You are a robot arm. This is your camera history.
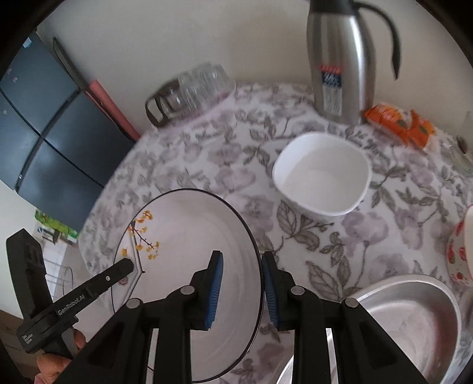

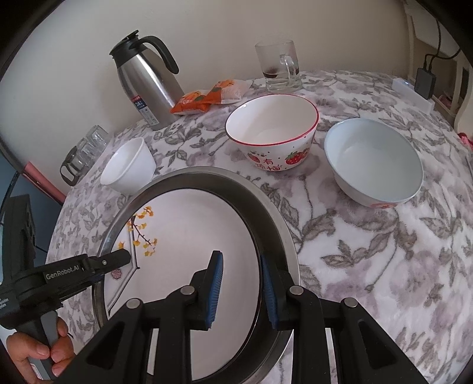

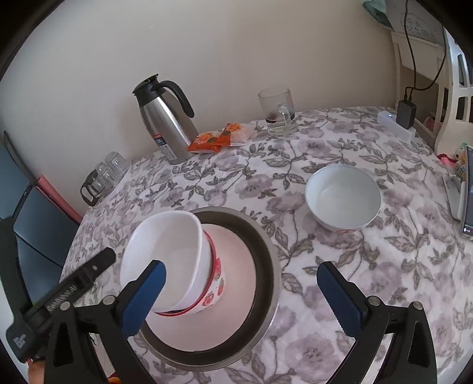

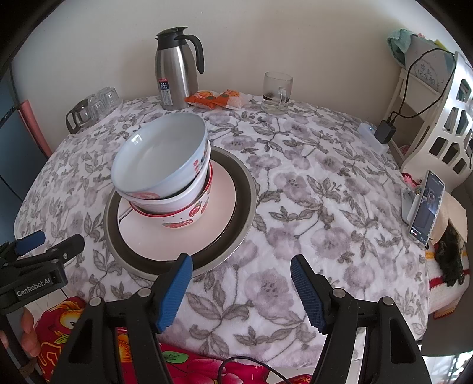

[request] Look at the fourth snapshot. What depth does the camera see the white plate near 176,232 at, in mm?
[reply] 219
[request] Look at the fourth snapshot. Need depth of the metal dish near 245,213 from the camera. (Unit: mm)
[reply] 227
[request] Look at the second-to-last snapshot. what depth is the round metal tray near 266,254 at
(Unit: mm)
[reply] 201
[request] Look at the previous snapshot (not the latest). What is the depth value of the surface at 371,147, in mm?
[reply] 310
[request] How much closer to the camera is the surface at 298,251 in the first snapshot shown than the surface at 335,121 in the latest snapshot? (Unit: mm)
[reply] 257
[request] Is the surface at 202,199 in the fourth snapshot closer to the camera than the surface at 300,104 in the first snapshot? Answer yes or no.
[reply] yes
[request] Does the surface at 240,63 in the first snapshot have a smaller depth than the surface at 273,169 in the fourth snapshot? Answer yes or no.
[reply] no
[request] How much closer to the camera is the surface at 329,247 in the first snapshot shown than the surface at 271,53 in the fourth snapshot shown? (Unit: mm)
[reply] 222
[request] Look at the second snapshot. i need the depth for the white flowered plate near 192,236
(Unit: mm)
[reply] 169
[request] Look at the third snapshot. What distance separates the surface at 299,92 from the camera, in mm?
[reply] 456
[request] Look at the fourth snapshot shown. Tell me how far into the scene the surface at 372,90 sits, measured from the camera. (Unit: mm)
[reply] 424
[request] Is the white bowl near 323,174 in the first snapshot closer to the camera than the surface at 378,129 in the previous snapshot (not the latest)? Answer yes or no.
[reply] yes
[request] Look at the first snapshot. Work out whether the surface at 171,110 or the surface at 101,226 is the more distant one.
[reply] surface at 171,110
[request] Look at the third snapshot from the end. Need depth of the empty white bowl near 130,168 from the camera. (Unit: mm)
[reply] 250
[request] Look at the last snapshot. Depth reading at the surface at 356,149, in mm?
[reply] 399
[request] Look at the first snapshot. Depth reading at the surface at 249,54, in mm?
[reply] 372
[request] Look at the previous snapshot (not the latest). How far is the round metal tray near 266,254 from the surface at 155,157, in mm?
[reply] 606
